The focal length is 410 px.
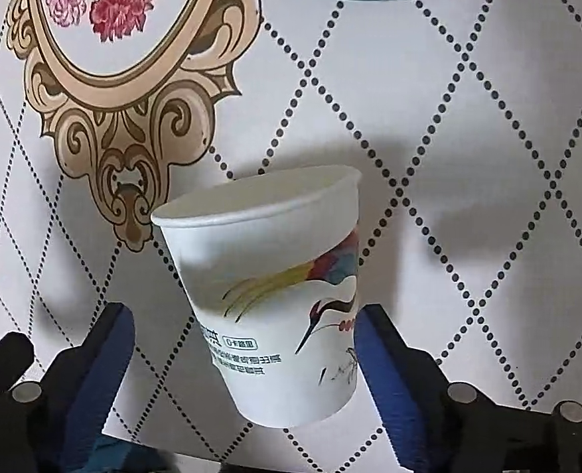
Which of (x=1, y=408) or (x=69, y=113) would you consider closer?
(x=1, y=408)

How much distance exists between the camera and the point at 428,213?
16.6 cm

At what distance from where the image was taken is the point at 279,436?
0.21 m

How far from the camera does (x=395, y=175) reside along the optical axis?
0.546ft

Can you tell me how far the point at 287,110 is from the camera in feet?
0.57

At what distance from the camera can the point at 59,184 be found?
0.23 metres

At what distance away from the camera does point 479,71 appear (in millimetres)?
147

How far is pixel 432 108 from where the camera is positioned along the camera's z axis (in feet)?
0.51

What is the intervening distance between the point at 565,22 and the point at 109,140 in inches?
9.33

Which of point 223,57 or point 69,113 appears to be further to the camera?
point 69,113

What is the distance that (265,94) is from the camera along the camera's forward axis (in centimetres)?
17.4

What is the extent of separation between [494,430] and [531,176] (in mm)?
118

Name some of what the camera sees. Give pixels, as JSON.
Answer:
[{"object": "paper cup", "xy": [279, 292]}]

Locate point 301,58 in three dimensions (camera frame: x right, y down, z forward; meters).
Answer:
(0.006, -0.077, 0.165)

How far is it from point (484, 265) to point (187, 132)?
15.1 cm

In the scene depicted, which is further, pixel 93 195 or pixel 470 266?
pixel 93 195

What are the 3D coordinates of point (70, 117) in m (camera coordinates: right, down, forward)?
(-0.131, -0.070, 0.212)

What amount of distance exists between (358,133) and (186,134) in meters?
0.08
